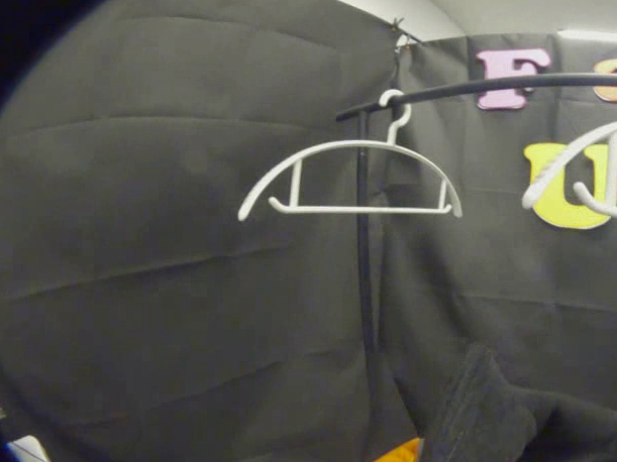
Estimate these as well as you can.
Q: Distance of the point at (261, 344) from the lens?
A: That's 892 millimetres.
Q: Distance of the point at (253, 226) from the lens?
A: That's 922 millimetres.
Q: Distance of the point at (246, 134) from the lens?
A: That's 936 millimetres.
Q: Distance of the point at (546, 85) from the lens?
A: That's 259 millimetres.
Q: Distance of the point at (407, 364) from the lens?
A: That's 1102 millimetres.
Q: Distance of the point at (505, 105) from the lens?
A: That's 961 millimetres.
